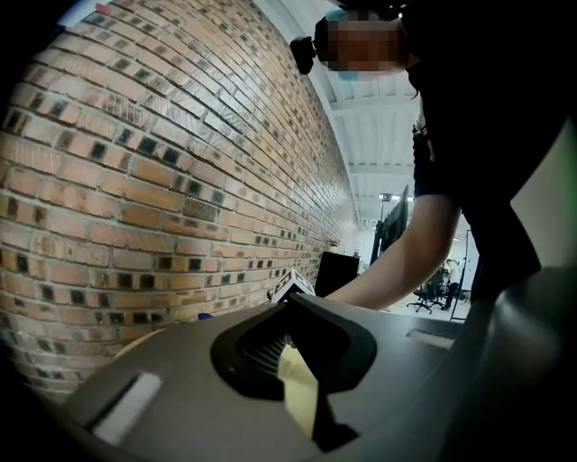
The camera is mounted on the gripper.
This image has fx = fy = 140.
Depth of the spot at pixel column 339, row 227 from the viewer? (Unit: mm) 2326 mm
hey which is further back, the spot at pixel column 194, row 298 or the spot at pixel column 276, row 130 the spot at pixel column 276, row 130
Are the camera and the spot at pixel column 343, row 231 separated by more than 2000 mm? yes
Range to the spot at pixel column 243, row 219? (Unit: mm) 565 mm
